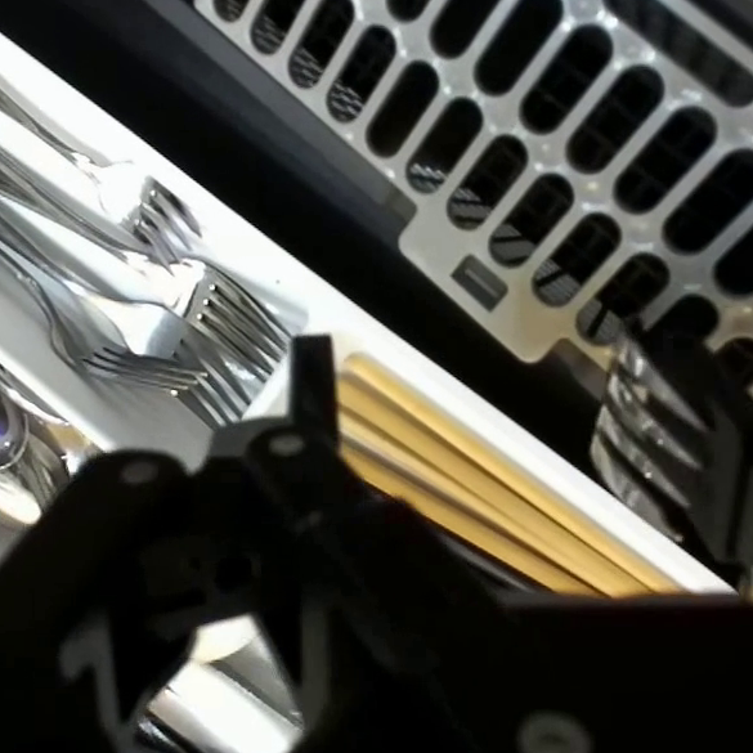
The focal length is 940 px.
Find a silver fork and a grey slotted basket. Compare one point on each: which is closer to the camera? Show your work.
Silver fork: pixel (137, 202), depth ~ 37.1 cm
Grey slotted basket: pixel (628, 174), depth ~ 18.5 cm
Comparison: 18.5 < 37.1
Closer: grey slotted basket
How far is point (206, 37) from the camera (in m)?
0.22
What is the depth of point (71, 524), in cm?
10.6
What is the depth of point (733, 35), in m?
0.16
